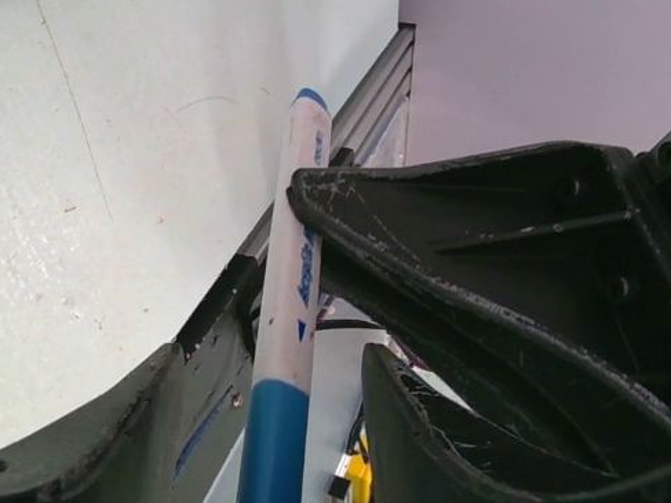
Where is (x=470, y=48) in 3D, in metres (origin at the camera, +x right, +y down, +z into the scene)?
(0.140, -0.213, 0.651)

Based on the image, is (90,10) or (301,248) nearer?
(301,248)

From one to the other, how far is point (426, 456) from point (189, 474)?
326 millimetres

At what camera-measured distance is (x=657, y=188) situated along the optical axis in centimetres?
15.3

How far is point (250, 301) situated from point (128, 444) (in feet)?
0.99

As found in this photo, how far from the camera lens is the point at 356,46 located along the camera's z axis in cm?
49.7

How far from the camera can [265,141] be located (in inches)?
14.72

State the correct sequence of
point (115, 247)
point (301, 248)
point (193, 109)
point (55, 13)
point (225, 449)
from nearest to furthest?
1. point (301, 248)
2. point (55, 13)
3. point (115, 247)
4. point (193, 109)
5. point (225, 449)

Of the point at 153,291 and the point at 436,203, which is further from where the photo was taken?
the point at 153,291

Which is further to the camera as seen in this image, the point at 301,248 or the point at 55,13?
the point at 55,13

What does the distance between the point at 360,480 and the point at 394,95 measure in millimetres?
552

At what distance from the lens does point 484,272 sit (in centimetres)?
14.2

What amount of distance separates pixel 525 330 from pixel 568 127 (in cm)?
60.2

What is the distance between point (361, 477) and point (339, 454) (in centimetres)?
9.9

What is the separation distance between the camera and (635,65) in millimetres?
611

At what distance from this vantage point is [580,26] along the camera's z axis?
0.60 metres

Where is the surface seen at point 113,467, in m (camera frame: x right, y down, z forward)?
(-0.030, 0.029, 0.077)

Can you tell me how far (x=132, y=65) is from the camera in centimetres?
24.0

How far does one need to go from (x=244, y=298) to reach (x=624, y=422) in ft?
0.94

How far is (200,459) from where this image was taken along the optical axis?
1.239 feet

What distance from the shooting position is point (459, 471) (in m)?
0.07

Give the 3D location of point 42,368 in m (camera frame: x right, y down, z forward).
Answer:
(-0.118, 0.047, 0.225)

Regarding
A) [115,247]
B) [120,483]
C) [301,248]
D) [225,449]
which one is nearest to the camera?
[120,483]
